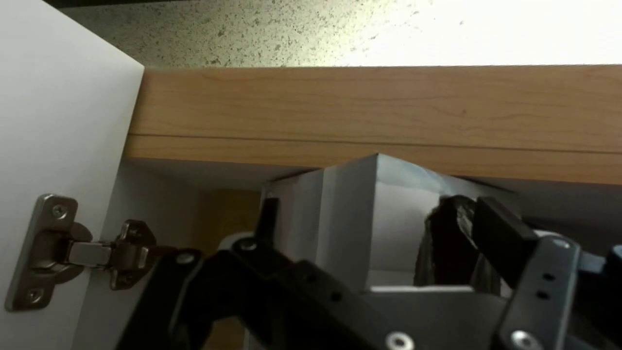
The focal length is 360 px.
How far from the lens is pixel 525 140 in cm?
19.2

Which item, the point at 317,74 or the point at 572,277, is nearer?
the point at 572,277

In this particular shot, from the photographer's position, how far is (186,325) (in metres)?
0.085

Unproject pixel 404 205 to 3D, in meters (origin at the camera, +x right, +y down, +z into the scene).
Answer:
(0.043, 0.014, 0.166)

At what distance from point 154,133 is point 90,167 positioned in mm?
44

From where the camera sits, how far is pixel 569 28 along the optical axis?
0.512 m

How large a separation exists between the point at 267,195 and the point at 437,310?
0.181 meters

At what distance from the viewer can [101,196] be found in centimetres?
22.8

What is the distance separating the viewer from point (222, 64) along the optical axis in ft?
1.959

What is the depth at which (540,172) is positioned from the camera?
18.7 cm

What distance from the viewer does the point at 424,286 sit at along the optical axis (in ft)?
0.539

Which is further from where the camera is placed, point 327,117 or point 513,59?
point 513,59

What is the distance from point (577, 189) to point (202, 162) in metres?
0.222

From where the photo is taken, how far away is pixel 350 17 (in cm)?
57.2

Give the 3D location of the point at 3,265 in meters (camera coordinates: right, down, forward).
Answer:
(-0.155, 0.045, 0.179)

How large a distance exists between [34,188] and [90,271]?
0.203 ft

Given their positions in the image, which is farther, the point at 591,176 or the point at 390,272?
the point at 591,176
